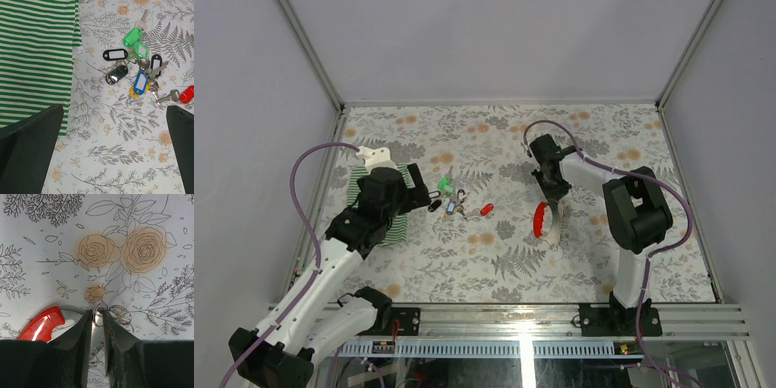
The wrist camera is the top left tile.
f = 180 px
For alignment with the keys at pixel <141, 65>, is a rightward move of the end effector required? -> Yes
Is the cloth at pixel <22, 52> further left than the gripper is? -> Yes
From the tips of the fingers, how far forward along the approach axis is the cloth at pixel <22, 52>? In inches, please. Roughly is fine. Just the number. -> 6
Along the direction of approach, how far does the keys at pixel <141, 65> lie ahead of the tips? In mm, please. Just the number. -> 177
